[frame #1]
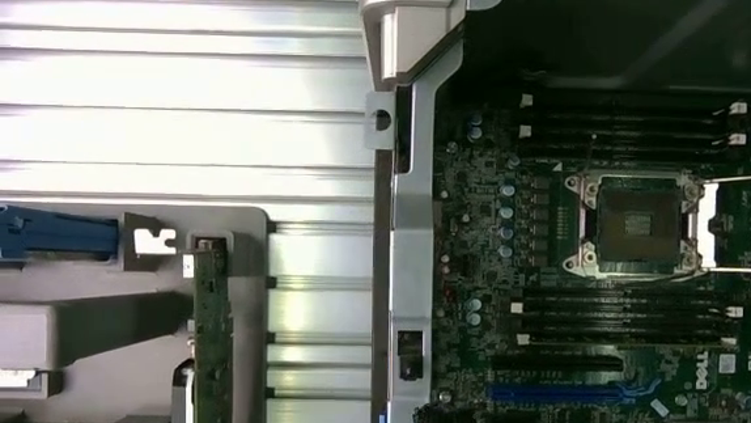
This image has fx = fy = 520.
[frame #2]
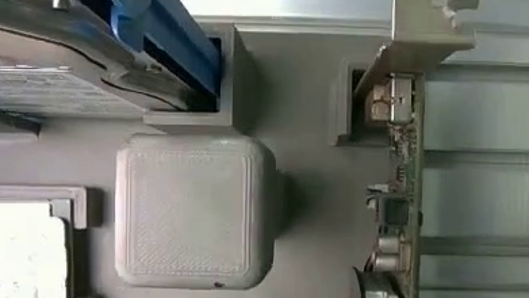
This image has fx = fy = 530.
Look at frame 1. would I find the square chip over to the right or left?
right
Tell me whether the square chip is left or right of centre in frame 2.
left
